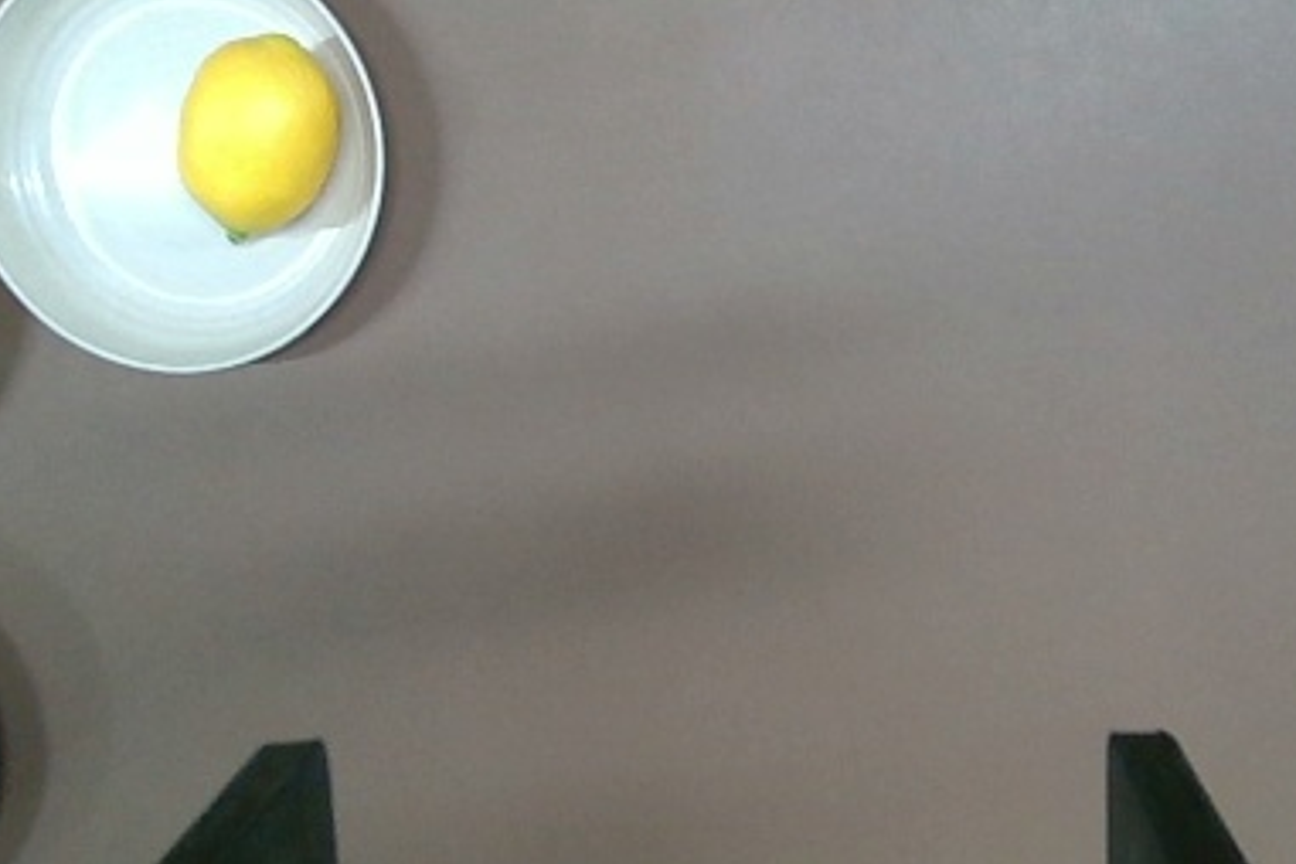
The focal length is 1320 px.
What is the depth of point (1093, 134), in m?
0.58
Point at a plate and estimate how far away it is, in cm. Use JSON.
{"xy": [79, 73], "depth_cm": 60.3}
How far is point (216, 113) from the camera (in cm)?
54.3
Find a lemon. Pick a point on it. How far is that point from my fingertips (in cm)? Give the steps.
Where the fingertips would meet: at (723, 753), depth ≈ 16.4 cm
Lemon: at (263, 113), depth ≈ 54.4 cm
Forward = object depth - fingertip depth = 54.4 - 16.4 = 38.0 cm
Right of the fingertips ≈ -21.6 cm
Down from the fingertips ≈ -12.6 cm
Total distance = √(forward² + right² + down²) = √(38.0² + (-21.6)² + (-12.6)²) = 45.5 cm
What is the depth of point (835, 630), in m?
0.62
